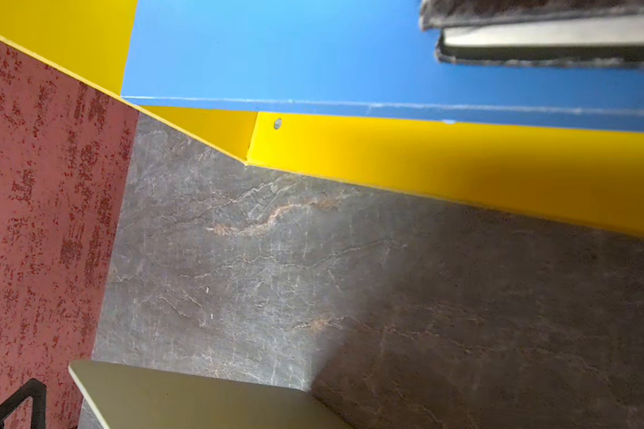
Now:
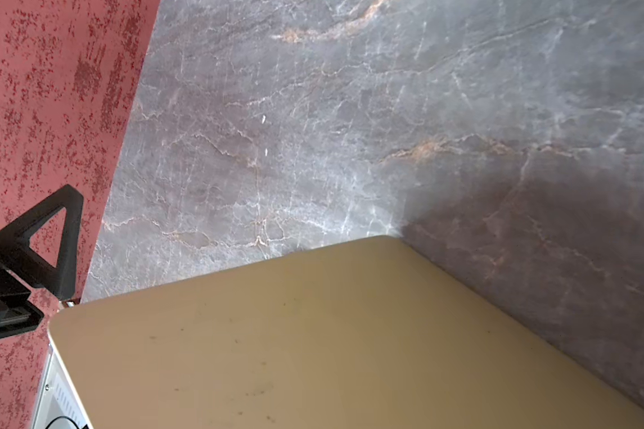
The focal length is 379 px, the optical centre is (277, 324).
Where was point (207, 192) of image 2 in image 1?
[171, 344]
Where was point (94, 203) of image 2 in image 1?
[84, 345]
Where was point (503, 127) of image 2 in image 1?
[364, 312]
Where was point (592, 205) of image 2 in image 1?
[427, 373]
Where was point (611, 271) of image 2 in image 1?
[446, 422]
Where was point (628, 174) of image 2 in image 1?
[443, 352]
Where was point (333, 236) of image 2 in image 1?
[265, 386]
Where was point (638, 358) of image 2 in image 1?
out of view
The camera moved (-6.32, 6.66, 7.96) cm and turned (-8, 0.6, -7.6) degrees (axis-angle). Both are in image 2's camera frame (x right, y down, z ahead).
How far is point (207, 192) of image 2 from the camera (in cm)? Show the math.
Match in image 1: (171, 344)
Lens distortion: small, but non-square pixels can throw off triangulation
Depth by eye ≈ 39.2 cm
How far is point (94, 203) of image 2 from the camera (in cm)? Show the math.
Match in image 1: (84, 345)
Lens distortion: small, but non-square pixels can throw off triangulation
Depth by eye ≈ 57.4 cm
